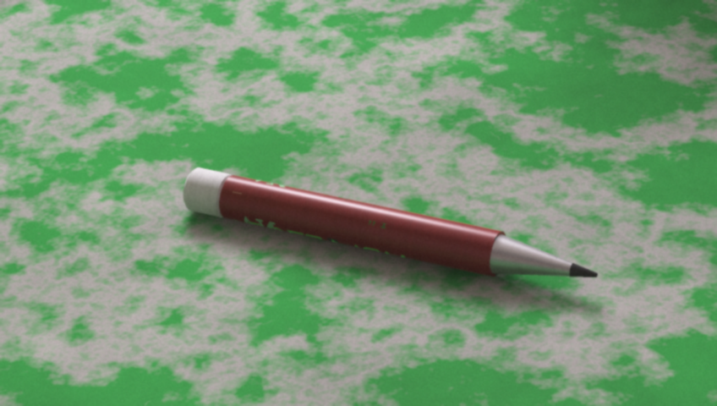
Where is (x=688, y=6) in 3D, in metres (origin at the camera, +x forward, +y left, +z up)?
(0.761, -0.119, 0.071)

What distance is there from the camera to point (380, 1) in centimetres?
77.8

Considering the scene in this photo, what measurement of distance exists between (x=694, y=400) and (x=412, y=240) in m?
0.102

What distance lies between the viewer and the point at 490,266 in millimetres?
611

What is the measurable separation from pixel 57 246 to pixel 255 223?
6.1 cm

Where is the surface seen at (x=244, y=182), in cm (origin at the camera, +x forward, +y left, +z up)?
(64.4, 3.5, 0.6)

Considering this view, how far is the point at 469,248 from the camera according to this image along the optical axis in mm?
611

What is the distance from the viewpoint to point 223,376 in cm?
58.1

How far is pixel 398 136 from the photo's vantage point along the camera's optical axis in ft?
2.267

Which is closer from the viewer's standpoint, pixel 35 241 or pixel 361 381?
pixel 361 381

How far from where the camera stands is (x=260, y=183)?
2.109 ft

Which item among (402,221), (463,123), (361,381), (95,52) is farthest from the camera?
(95,52)

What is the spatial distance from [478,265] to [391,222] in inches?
1.17

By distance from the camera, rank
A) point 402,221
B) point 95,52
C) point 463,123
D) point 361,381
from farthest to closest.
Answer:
point 95,52, point 463,123, point 402,221, point 361,381

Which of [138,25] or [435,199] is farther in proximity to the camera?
[138,25]

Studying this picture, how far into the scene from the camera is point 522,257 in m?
0.607

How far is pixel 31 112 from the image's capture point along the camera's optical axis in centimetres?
71.9

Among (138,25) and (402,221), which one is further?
(138,25)

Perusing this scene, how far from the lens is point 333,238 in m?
0.631

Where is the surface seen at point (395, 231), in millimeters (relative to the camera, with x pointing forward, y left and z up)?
(621, -11, -8)

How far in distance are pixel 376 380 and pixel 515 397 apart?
0.039 meters
